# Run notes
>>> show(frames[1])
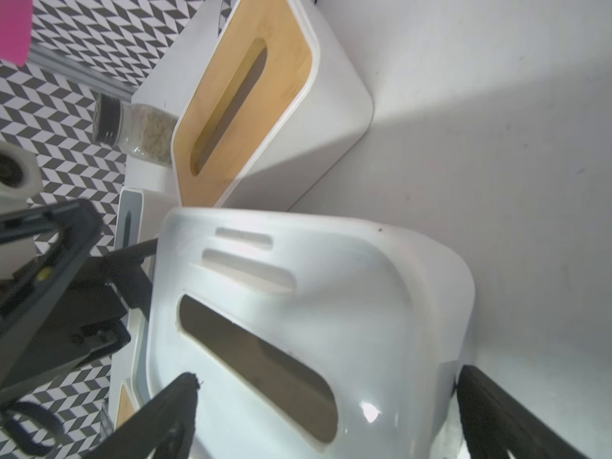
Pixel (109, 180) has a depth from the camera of 63.7 cm.
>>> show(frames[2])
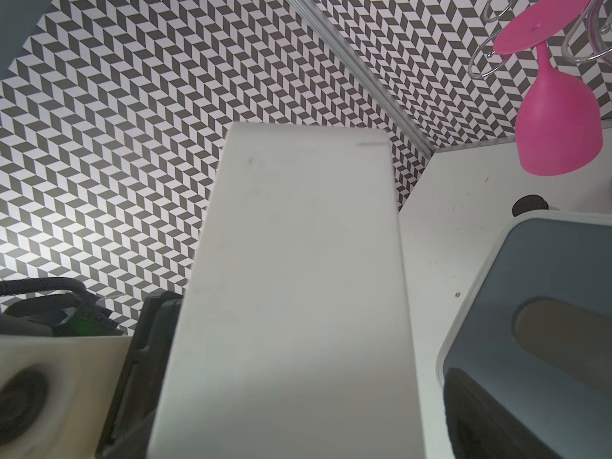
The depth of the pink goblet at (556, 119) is 30.0 cm.
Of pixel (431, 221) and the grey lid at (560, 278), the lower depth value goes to the grey lid at (560, 278).
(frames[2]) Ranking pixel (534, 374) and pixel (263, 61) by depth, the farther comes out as pixel (263, 61).
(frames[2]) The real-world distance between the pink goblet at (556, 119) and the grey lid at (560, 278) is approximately 26.6 cm.
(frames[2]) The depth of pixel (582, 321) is 12.3 cm.
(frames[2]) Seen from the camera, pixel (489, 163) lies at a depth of 64.0 cm.
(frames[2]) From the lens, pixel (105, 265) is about 63.9 cm away.
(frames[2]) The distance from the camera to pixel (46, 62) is 53.9 cm.
